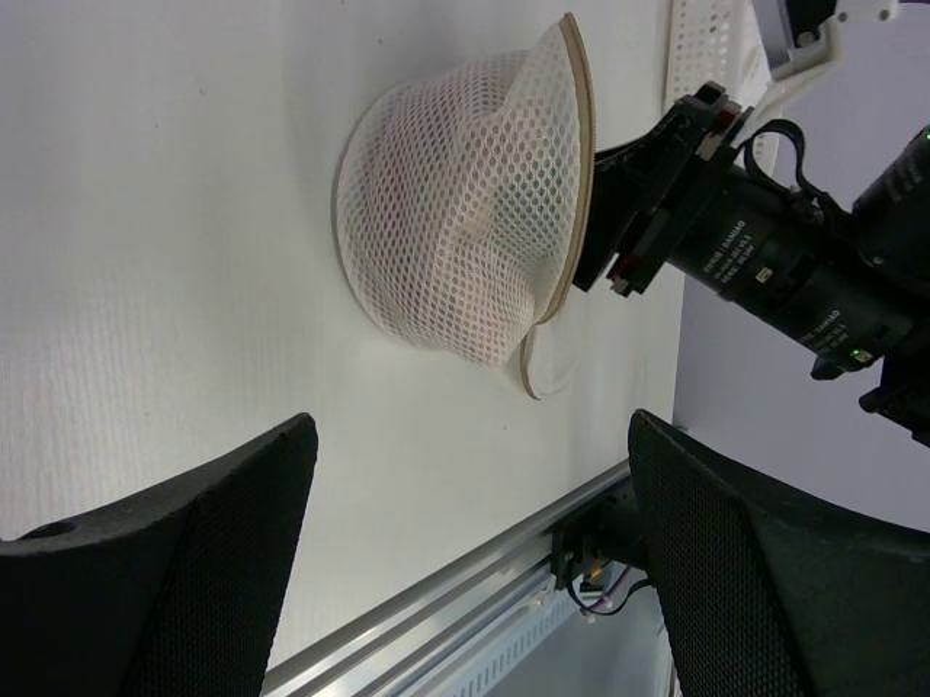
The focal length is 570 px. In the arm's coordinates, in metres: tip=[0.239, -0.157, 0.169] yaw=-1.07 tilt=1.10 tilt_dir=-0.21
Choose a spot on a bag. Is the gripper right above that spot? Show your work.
Bag: at (457, 230)
Going straight down, the gripper lands at: (178, 364)
Error right in the image: about 0.095 m
Error up in the image: about 0.059 m
Image right, in the arm's axes = (cos(yaw), sin(yaw)) = (cos(-1.07), sin(-1.07)) = (0.480, -0.877)
Image up, in the arm's axes = (-sin(yaw), cos(yaw)) = (0.877, 0.480)
Move = error right * image right + error up * image up = 0.095 * (0.480, -0.877) + 0.059 * (0.877, 0.480) = (0.097, -0.055) m
New position = tip + move = (0.239, -0.157) + (0.097, -0.055) = (0.336, -0.212) m
Length of the move = sqrt(0.097^2 + (-0.055)^2) = 0.112 m
Lined up (within 0.02 m)? 0.112 >= 0.02, so no
